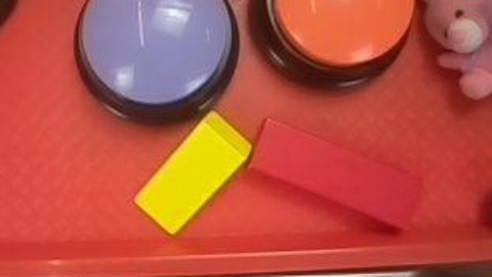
<question>How wide must the gripper open to fit around the red block near [334, 173]? [inches] Roughly is fine. Write numbers in words.</question>
<answer>One inch.</answer>
<question>Please, the length of the red block near [334, 173]? [inches] Roughly is fine. Write numbers in words.</question>
<answer>Four inches.</answer>
<question>How far off is the red block near [334, 173] from whoever took this picture? [inches] Roughly is fine. Write numbers in words.</question>
<answer>Eleven inches.</answer>
<question>Depth reading at the tray near [5, 237]? [inches] Roughly is fine. Write numbers in words.</question>
<answer>Eleven inches.</answer>
